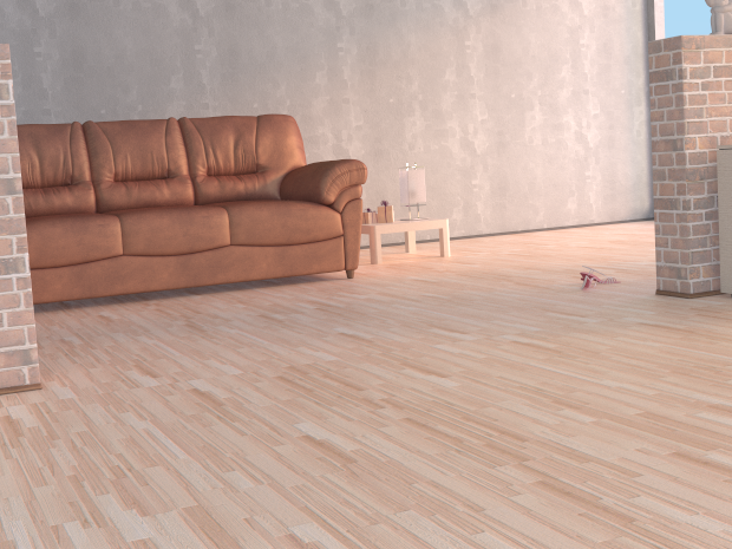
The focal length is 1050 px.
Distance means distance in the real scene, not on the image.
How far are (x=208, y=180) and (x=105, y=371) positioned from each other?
270 centimetres

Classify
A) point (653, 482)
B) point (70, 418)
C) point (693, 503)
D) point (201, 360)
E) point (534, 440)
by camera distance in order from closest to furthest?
point (693, 503), point (653, 482), point (534, 440), point (70, 418), point (201, 360)

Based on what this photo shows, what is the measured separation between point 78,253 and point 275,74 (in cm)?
267

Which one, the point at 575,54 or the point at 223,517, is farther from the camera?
the point at 575,54

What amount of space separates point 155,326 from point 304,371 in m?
1.35

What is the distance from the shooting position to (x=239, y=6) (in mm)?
7154

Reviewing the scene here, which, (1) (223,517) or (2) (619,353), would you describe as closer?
(1) (223,517)

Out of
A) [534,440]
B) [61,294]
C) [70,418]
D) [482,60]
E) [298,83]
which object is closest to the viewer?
[534,440]

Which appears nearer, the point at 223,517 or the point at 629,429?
the point at 223,517

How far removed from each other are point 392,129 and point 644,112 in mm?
2314

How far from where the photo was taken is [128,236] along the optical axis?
17.1 feet

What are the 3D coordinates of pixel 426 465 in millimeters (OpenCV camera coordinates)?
(126, 399, 2189)

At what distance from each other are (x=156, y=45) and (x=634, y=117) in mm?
3978

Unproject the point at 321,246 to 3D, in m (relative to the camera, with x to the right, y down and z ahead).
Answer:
(-0.24, -0.15, 5.66)

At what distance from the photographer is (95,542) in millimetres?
1847

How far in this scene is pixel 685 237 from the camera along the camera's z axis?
4.27 metres

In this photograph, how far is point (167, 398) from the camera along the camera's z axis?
2.99m

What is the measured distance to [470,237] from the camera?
26.4 ft

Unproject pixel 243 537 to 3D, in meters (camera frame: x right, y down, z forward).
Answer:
(-0.21, 0.46, 1.83)

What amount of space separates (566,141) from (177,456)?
21.3 feet

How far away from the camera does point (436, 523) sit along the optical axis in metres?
1.84

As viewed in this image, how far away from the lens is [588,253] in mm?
6354

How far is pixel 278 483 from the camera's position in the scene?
2.13 metres
